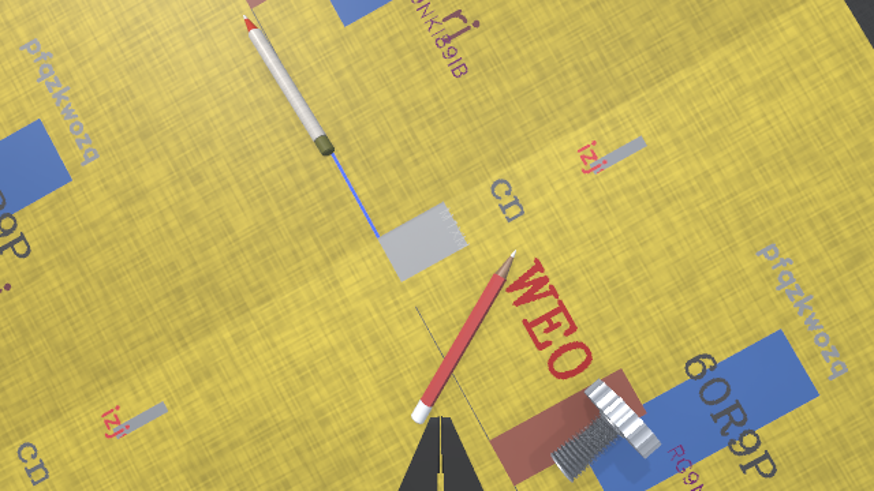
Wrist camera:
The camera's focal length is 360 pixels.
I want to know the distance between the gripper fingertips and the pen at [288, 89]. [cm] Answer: 23.7 cm
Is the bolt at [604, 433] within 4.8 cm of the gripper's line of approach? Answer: No
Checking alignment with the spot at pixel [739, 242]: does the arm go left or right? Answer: Right
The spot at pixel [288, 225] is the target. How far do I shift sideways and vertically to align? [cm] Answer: Left by 10.9 cm, up by 8.0 cm
